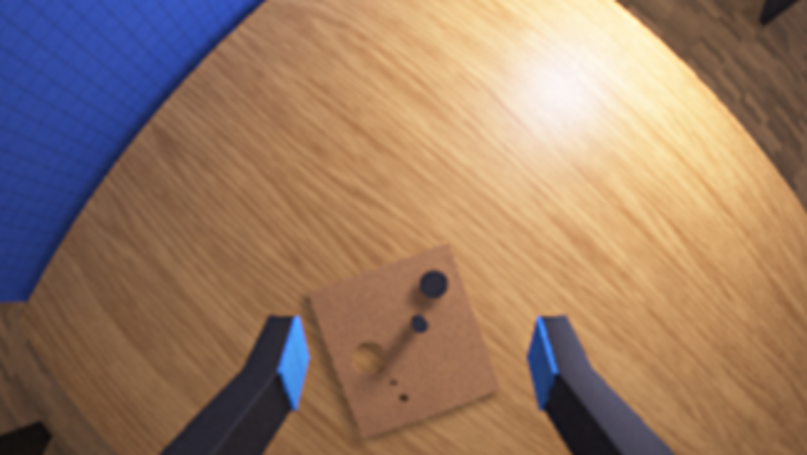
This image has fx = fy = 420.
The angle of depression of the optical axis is 83°.
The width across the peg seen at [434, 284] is 3.3 cm.
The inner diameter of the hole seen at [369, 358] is 4.0 cm.
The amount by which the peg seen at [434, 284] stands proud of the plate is 1.1 cm.
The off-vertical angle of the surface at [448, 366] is 90°.
